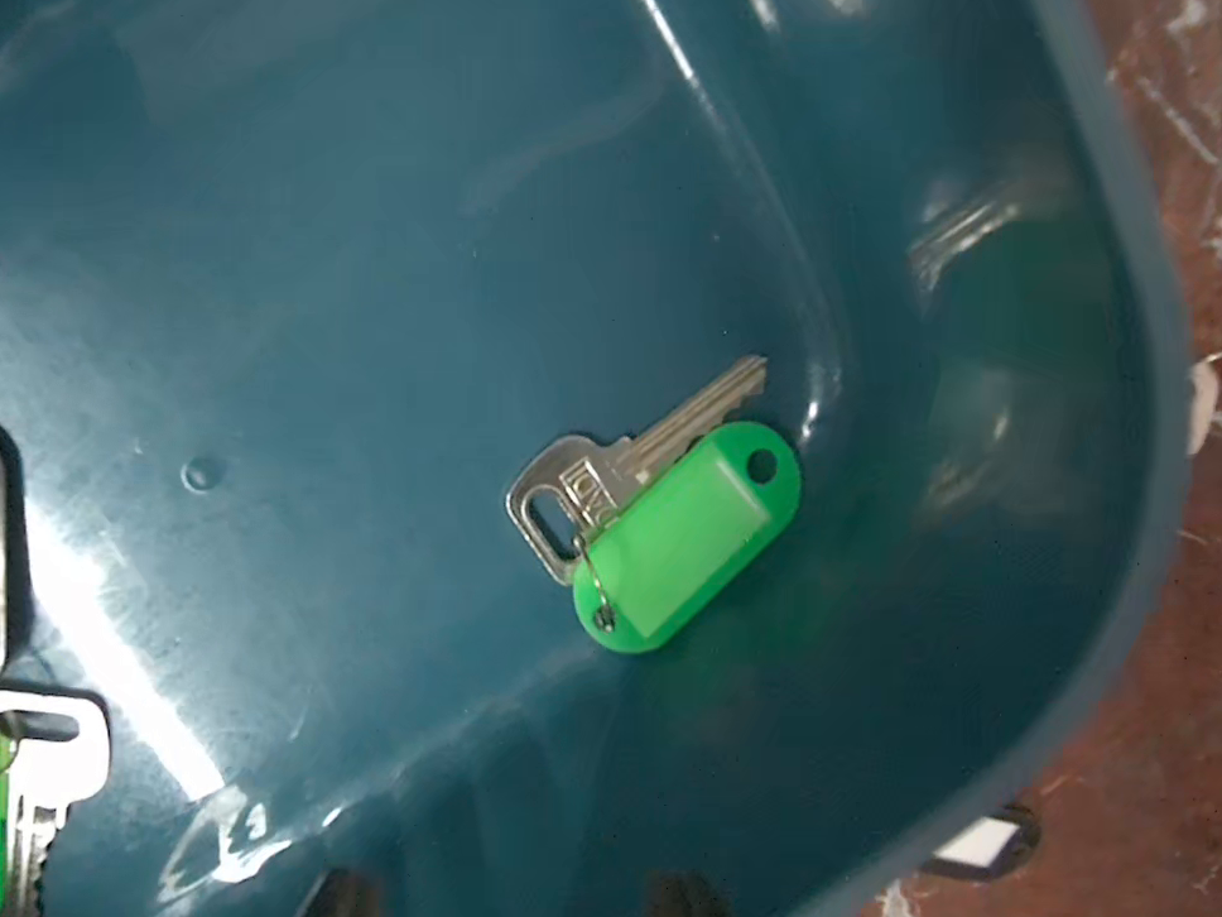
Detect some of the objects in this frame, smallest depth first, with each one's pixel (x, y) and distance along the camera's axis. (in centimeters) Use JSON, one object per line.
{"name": "green key tag", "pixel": [694, 528], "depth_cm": 15.6}
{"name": "silver key", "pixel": [593, 484], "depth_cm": 15.7}

